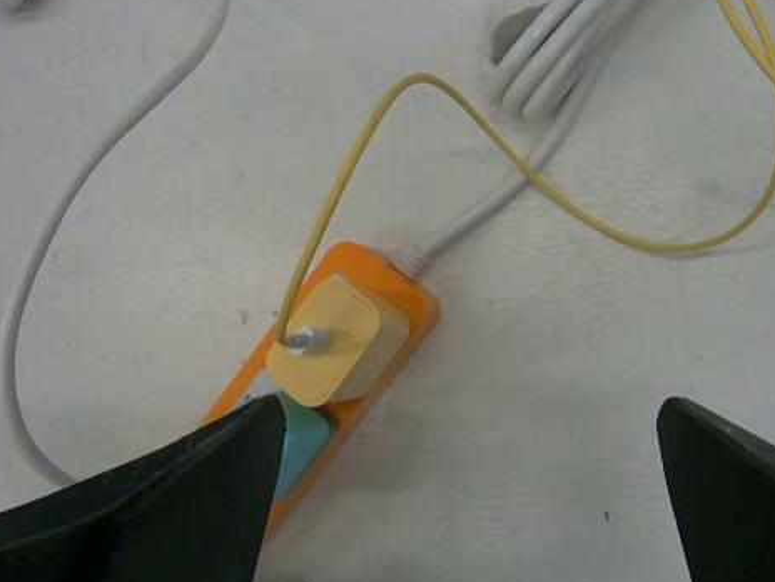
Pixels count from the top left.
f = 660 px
left or right the yellow plug at 328,343 - Left.
camera depth of the yellow plug at 328,343 - 0.221 m.
